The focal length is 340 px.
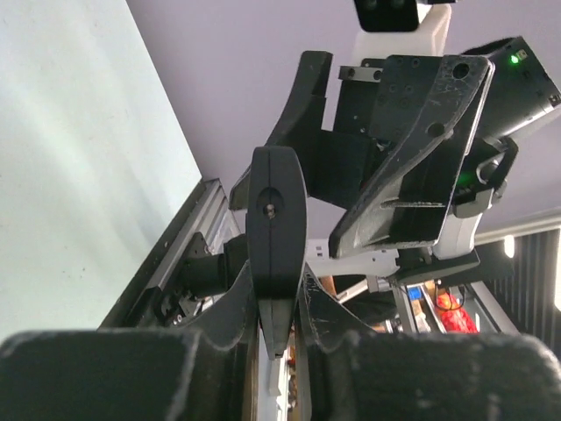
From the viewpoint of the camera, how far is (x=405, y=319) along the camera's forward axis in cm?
101.8

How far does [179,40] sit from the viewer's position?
0.651m

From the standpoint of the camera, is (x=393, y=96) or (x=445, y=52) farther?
(x=445, y=52)

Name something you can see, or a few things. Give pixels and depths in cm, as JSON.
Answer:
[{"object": "remote", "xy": [276, 228], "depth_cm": 8.8}]

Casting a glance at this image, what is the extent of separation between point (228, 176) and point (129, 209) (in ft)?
1.200

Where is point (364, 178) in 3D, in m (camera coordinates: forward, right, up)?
(0.232, 0.055, 0.023)

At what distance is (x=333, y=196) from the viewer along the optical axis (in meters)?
0.246

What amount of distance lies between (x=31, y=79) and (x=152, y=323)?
0.301m

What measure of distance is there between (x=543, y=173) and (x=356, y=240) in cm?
78.4

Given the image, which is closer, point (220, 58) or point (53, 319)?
point (53, 319)

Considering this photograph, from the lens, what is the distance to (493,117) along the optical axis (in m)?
0.237

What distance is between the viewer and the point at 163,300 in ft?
1.477

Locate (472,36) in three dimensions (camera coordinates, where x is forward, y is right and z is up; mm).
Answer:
(606, 337, 316)

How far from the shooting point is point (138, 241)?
452 millimetres

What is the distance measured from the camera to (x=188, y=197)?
0.640m

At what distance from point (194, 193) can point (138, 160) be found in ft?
0.584

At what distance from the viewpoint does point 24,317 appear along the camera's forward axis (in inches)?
10.99
